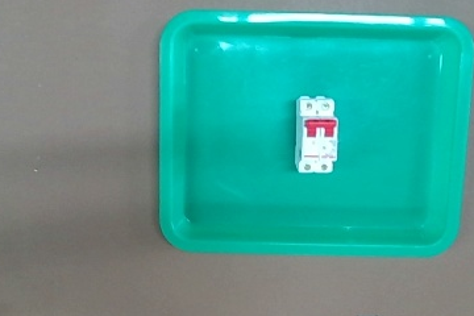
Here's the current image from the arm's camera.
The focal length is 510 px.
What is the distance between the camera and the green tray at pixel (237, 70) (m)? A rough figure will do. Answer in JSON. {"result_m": 0.57}
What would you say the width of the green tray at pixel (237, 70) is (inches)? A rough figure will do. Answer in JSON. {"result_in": 13}
